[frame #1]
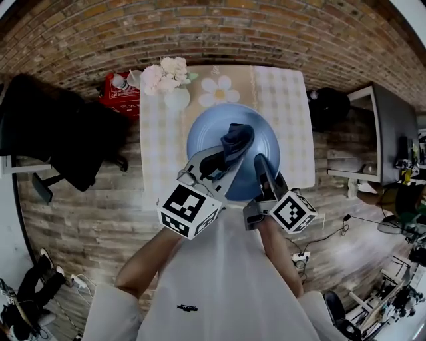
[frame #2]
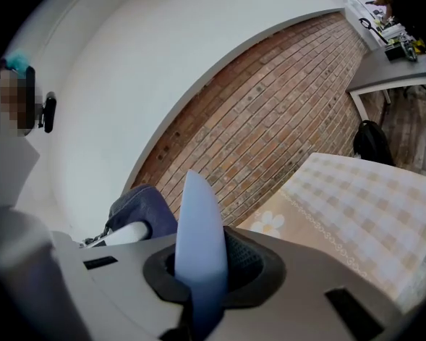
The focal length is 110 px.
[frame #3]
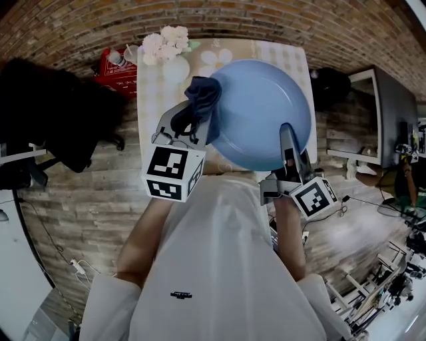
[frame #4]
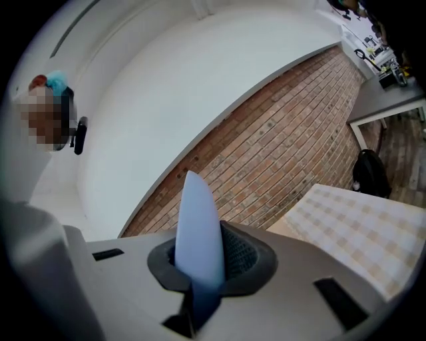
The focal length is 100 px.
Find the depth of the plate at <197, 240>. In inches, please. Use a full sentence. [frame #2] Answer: Relative to the camera, the plate at <197, 240> sits at a depth of 2.8 in.
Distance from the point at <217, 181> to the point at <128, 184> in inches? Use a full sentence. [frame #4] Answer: The point at <217, 181> lies at a distance from the point at <128, 184> of about 29.7 in.
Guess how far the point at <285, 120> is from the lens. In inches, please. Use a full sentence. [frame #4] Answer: The distance from the camera to the point at <285, 120> is 24.1 in.
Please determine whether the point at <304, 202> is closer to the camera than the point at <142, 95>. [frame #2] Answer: yes
